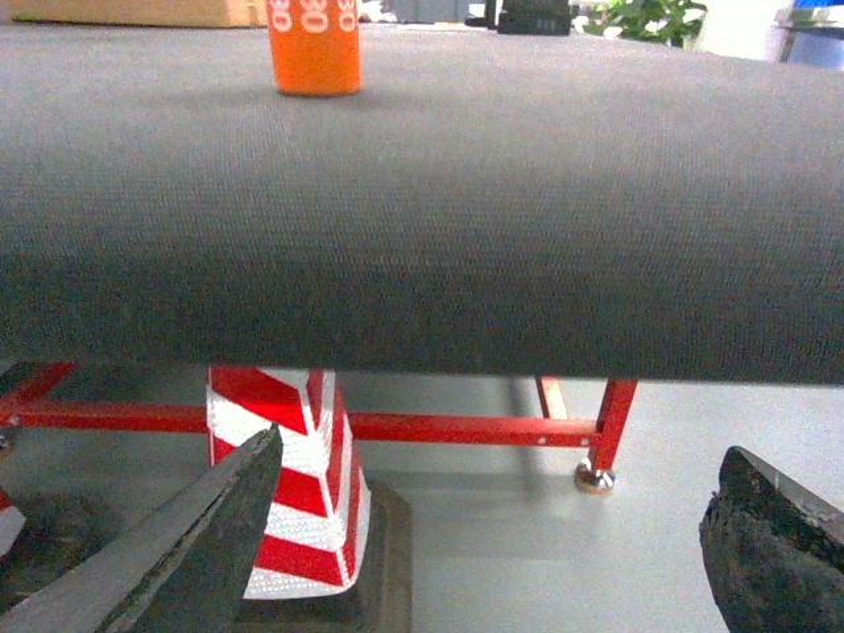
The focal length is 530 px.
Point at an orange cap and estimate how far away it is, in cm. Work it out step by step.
Position in the image: (314, 38)
Opposite edges: (271, 48), (359, 48)
Size in the image = 359 - 271 = 88 px
Physical size ~ 4.2 cm
Distance from the camera = focal length * physical size / size in the image = 530 * 4.2 / 88 = 25.3 cm
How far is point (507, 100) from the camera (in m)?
0.261
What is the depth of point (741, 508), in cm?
9.0
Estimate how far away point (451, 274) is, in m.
0.164
